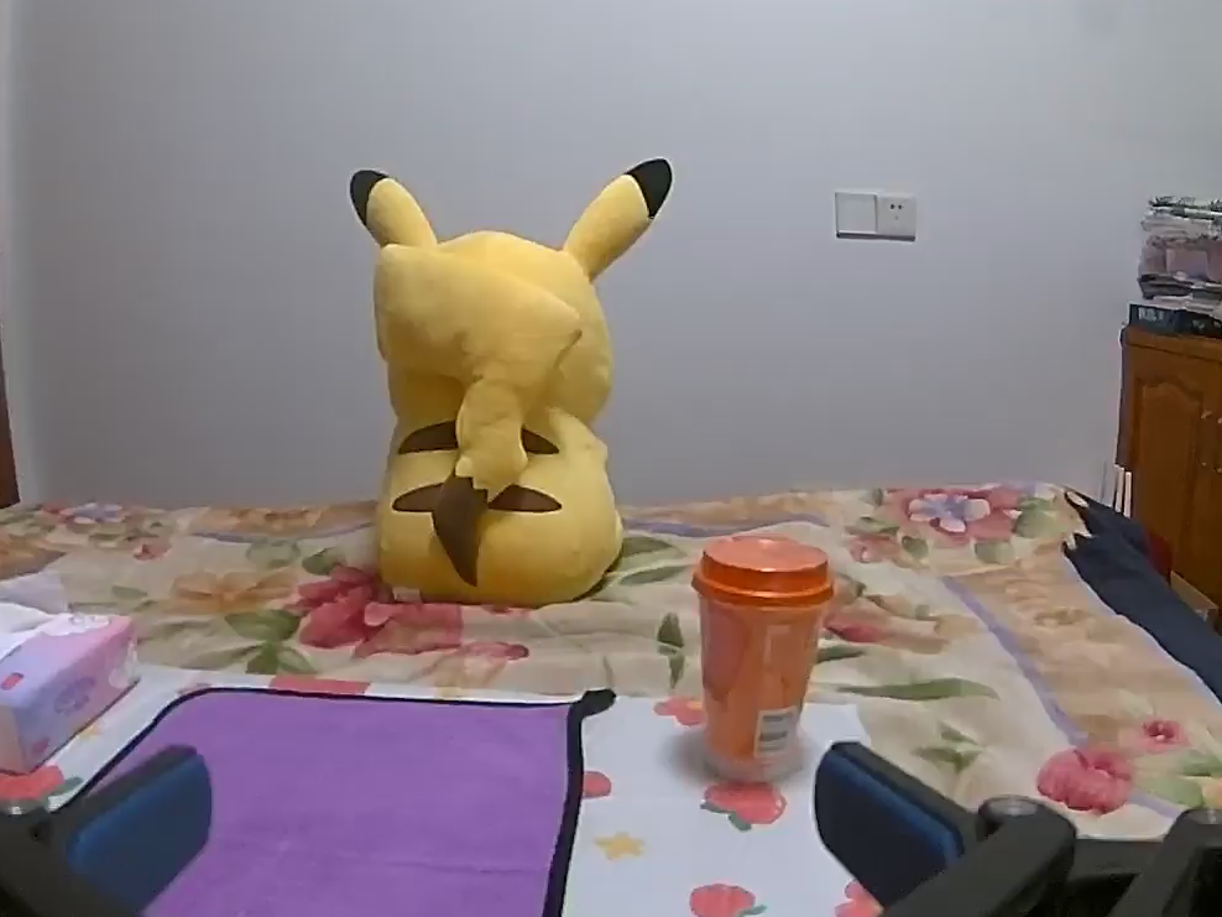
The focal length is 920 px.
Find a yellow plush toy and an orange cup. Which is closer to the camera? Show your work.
Yellow plush toy: pixel (496, 504), depth: about 83.1 cm
Orange cup: pixel (763, 588), depth: about 48.7 cm
Compare the depths: 48.7 < 83.1
Answer: orange cup
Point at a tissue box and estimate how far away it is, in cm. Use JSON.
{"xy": [8, 717], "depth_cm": 50.6}
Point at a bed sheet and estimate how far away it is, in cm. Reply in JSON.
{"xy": [977, 655], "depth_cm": 70.7}
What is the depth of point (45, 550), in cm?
98.5
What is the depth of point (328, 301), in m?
1.839
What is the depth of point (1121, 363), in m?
1.662
